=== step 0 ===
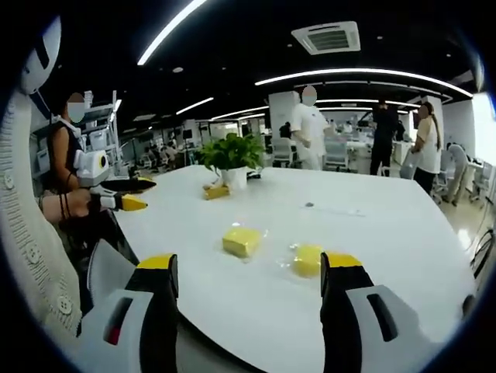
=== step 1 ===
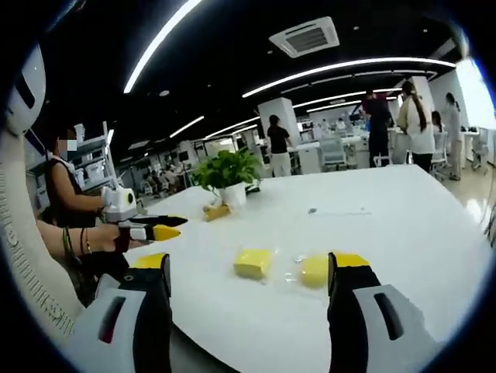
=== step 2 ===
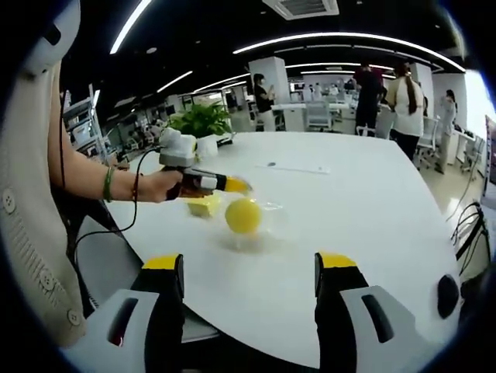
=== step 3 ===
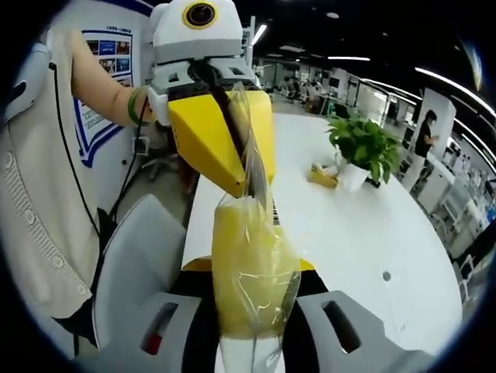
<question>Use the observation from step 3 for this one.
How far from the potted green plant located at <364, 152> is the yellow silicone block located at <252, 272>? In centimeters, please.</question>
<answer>60.8cm</answer>
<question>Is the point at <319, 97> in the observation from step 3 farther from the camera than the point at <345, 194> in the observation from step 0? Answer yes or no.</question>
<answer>yes</answer>
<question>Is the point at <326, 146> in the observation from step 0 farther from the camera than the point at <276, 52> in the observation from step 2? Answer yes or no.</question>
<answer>no</answer>
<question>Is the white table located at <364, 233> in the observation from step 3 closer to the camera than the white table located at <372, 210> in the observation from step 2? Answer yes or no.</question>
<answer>no</answer>
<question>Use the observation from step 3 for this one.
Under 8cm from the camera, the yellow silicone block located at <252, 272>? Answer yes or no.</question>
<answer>yes</answer>
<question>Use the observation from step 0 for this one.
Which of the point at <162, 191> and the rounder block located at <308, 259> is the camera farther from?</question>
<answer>the point at <162, 191></answer>
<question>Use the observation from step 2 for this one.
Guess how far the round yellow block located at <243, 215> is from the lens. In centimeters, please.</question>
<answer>33.0cm</answer>
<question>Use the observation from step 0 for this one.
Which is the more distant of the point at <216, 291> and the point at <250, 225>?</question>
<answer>the point at <250, 225></answer>
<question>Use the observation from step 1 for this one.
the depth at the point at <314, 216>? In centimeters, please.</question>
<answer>58.2cm</answer>
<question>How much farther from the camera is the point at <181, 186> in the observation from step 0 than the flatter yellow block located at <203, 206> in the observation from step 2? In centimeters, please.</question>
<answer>69.9cm</answer>
